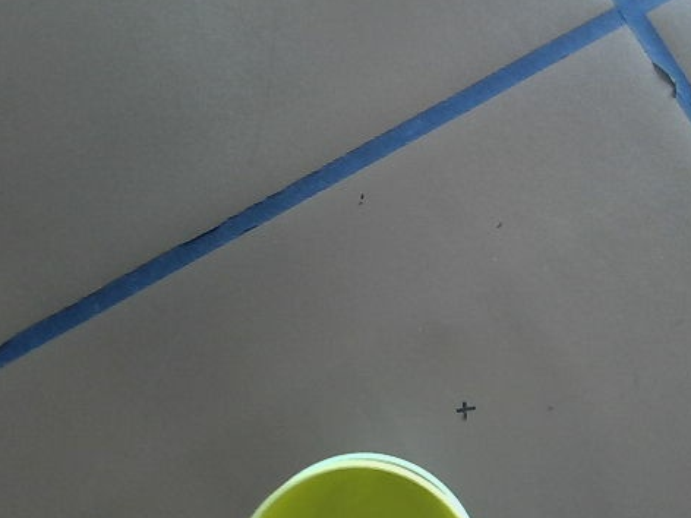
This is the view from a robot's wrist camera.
The distance from the camera to the point at [557, 473] is 29 centimetres.
The distance from the camera to the point at [132, 346] comes out to 31 centimetres.
Seen from the camera, the point at [460, 403] lies at a depth of 29 centimetres.
The point at [422, 164] lies at roughly 31 centimetres from the camera.
Measured point to point, the point at [593, 268] and the point at [132, 346] are 21 centimetres apart.
Measured in 3D, the distance from the point at [557, 473] to the point at [422, 164] is 15 centimetres.
Between the point at [460, 403] and the point at [466, 310], the distance is 4 centimetres.
The depth of the point at [593, 268] is 30 centimetres.
